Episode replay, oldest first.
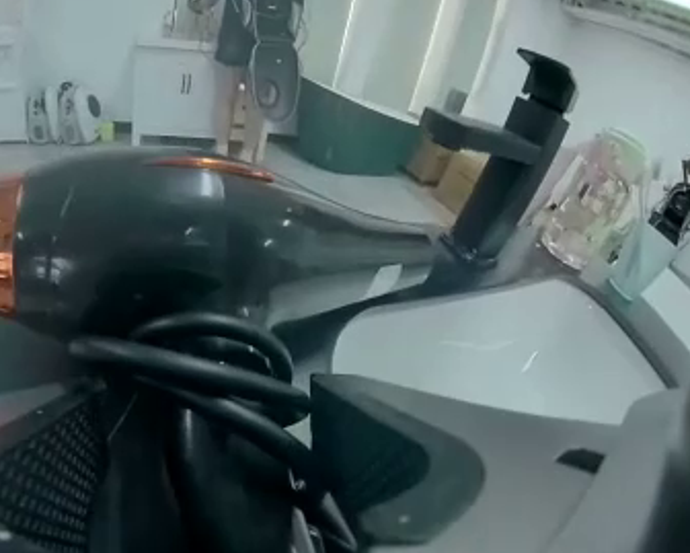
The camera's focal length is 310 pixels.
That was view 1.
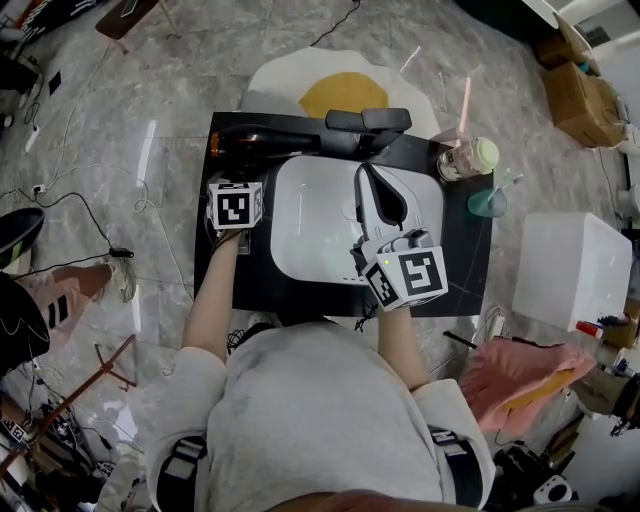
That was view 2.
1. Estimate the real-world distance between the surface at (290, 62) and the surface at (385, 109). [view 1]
1.32 m
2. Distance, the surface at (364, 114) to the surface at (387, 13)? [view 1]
1.25 m
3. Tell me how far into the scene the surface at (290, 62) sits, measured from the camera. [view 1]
1.49 m
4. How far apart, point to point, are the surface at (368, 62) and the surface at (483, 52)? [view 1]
1.65 m
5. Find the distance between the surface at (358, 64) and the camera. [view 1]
2.58 m
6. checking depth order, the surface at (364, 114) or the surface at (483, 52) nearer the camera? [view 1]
The surface at (364, 114)
